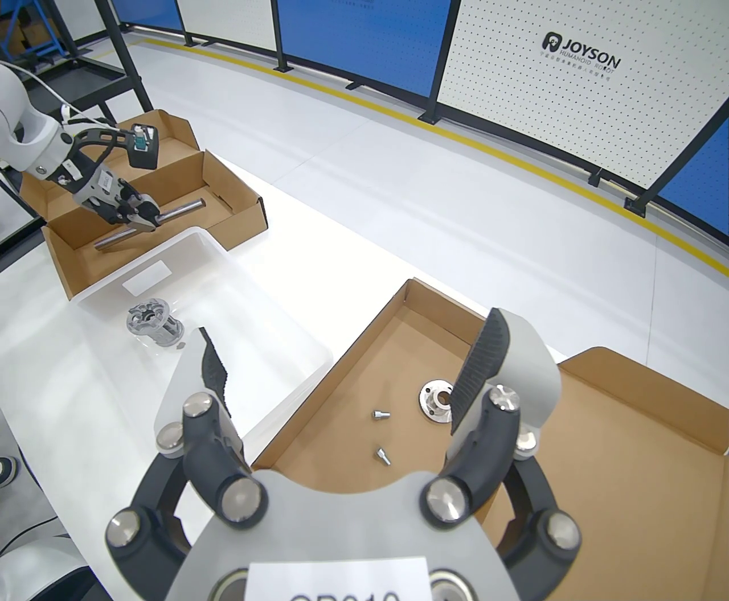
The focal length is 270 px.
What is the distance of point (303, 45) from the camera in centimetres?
167.4

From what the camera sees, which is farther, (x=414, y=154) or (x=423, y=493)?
(x=414, y=154)

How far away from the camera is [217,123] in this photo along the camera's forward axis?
152.2 cm

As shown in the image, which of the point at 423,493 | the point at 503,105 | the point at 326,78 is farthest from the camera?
the point at 326,78

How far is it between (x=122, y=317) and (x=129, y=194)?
0.631ft

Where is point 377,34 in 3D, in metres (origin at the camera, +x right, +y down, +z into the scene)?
(0.076, -1.429, 1.426)

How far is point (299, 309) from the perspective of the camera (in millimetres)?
425

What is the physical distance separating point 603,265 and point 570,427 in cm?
113.9

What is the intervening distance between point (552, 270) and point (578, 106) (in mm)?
832

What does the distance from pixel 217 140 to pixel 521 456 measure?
1.82m

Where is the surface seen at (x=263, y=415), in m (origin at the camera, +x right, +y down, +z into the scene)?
(-0.126, 0.154, 0.342)

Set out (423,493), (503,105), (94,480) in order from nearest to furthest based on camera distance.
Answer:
(423,493) → (94,480) → (503,105)

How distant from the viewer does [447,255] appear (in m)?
1.09

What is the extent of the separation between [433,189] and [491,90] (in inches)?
25.55

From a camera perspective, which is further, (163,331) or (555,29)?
(555,29)

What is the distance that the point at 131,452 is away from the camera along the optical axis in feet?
1.03

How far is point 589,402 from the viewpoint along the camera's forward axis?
29.9 centimetres

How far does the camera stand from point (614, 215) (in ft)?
4.06

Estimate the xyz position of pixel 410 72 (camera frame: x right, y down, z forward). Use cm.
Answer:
(26.5, -123.3, 147.0)

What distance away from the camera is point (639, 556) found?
224 mm

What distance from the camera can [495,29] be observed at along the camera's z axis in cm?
117.3

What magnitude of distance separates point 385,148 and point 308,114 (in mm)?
555

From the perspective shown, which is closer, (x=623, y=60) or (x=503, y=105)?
(x=623, y=60)
